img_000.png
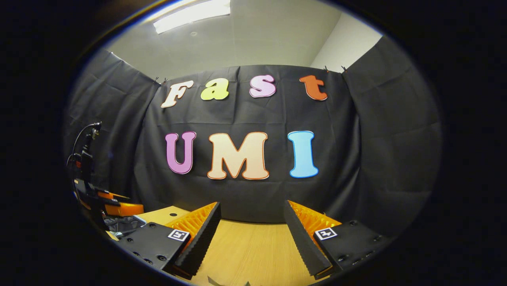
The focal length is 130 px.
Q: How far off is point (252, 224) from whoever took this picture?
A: 64.4 cm
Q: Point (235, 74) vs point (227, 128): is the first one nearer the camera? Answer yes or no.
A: no
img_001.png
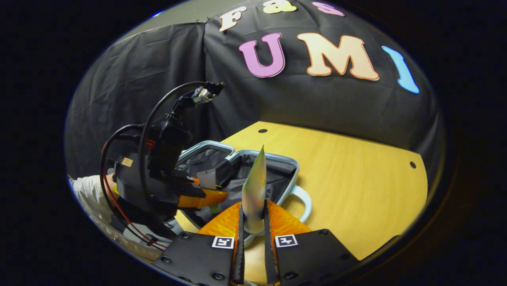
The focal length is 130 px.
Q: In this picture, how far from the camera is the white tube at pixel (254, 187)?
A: 10.5 cm
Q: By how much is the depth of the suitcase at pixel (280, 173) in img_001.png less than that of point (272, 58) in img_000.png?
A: 135.9 cm
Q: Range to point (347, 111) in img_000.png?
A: 72.4 cm
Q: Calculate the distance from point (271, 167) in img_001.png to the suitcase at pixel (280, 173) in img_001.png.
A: 3.6 cm
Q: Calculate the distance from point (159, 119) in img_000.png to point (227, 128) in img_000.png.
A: 61.7 cm
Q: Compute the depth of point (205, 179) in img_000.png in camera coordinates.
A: 68.6 cm
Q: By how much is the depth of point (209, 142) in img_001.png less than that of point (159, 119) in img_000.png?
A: 21.7 cm
